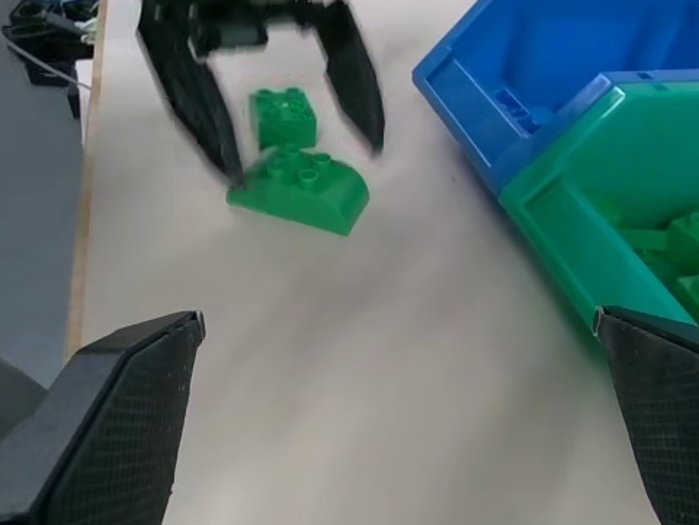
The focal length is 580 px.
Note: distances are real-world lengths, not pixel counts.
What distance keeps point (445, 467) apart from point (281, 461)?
0.054 metres

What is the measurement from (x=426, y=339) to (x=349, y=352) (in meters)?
0.031

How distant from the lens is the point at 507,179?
251 millimetres

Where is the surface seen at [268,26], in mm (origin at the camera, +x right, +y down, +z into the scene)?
(-37, -107, 265)

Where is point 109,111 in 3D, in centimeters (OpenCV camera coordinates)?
(-13.9, -8.8, 34.2)

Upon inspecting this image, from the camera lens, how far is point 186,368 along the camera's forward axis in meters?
0.095

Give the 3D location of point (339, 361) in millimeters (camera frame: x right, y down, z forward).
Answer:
(-4, 38, 219)

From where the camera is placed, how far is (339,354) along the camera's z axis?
0.221 meters

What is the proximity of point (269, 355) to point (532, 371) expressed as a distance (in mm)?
101

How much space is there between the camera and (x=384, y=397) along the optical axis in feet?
0.679

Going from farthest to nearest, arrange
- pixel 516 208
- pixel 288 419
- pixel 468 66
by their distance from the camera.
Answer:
pixel 468 66, pixel 516 208, pixel 288 419

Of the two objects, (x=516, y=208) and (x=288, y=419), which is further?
(x=516, y=208)

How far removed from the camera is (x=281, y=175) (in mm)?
268

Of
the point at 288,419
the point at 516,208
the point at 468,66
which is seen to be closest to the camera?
the point at 288,419

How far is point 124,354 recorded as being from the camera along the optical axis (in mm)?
75

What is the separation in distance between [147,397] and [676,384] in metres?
0.071

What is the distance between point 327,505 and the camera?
0.581ft

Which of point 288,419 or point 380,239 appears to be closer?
point 288,419

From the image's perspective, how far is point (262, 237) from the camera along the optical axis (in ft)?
0.887

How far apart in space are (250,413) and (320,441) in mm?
27

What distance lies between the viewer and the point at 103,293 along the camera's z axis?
0.238 metres

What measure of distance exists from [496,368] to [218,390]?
10.4 centimetres
